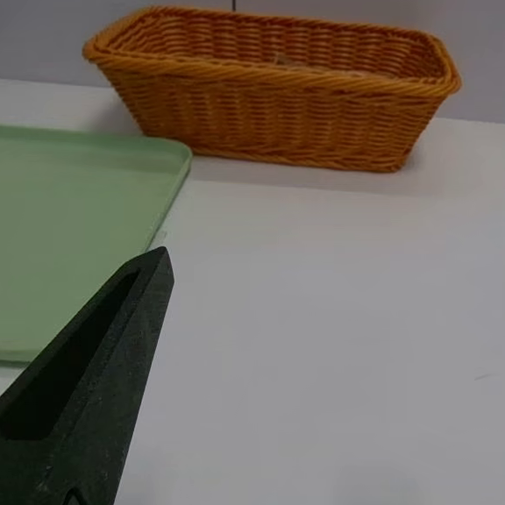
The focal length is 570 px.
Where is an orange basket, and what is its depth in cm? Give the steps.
Location: (273, 91)
Edge pixels: (102, 72), (440, 105)
Size in pixels = sqrt((440 - 102)**2 + (105 - 72)**2) = 340 px
Real size ~ 25.9 cm
Distance from the camera = focal length * real size / size in pixels = 570 * 25.9 / 340 = 43.4 cm
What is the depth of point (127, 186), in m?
0.42
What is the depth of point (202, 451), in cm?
24.4
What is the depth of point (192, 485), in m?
0.23
